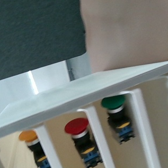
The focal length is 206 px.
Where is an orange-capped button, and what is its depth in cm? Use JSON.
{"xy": [28, 136], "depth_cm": 29.7}
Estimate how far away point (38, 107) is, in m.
0.28
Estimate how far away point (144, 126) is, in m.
0.29
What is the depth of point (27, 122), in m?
0.24
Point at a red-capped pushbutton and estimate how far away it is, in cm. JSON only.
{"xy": [77, 128], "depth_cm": 30.4}
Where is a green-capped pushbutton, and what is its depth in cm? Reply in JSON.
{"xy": [113, 102], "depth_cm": 31.2}
